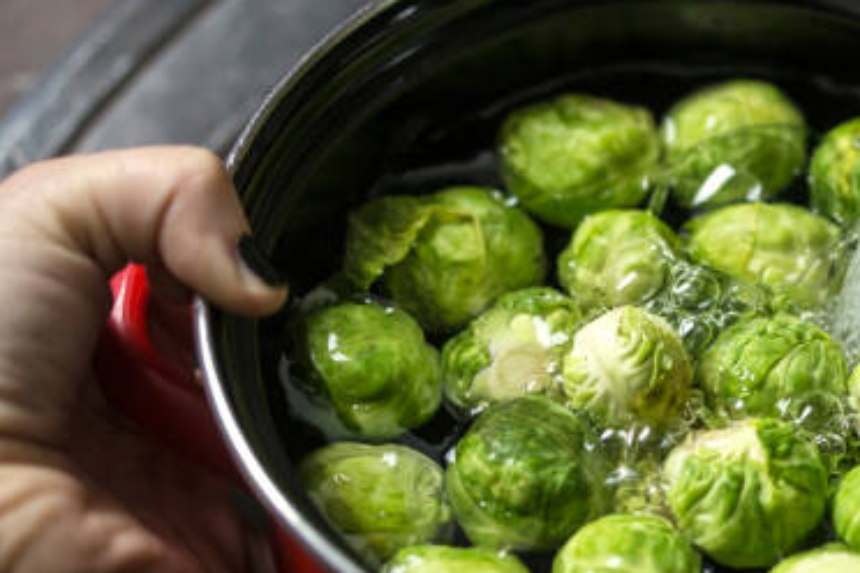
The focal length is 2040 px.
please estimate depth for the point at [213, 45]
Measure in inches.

20.9

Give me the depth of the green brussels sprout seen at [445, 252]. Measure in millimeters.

438

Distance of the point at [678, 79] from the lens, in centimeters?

48.4

